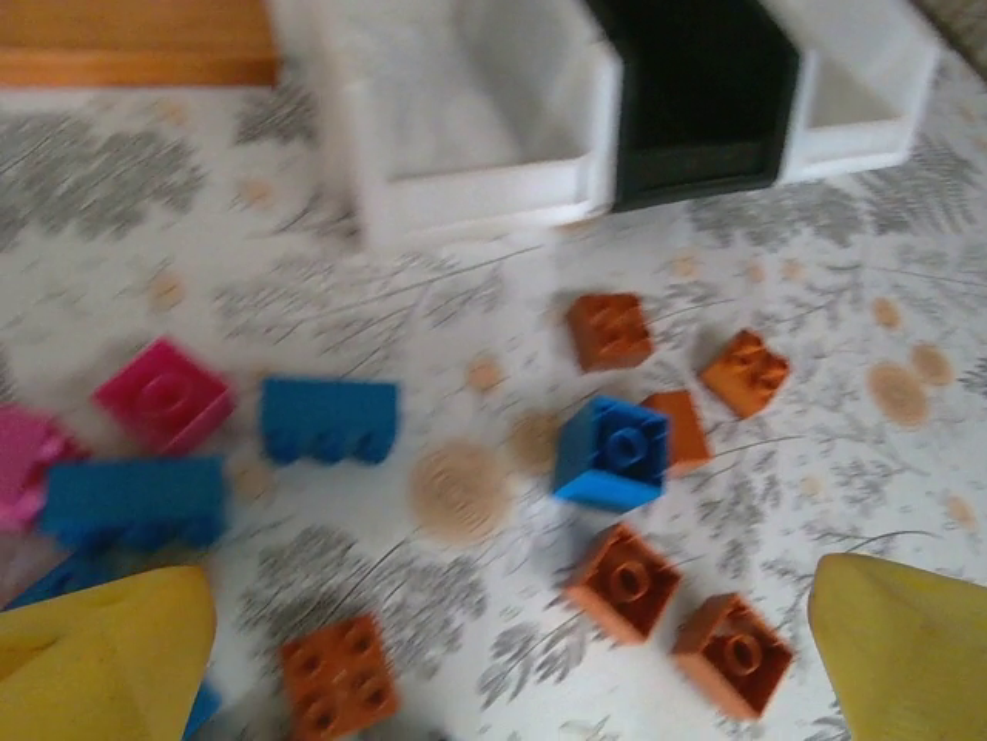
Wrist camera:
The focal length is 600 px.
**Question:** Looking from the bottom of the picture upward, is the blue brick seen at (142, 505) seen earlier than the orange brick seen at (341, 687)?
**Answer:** no

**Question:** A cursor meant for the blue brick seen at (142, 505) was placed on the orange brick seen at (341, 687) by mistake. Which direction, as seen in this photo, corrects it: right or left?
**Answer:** left

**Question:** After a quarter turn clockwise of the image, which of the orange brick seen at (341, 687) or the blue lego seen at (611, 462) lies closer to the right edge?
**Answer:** the blue lego

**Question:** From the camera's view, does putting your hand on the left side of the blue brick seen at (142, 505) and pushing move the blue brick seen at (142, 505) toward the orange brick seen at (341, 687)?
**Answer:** yes

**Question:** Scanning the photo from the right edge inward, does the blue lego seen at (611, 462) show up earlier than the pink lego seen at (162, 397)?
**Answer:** yes

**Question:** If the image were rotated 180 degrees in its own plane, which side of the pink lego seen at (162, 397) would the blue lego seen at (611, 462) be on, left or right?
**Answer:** left

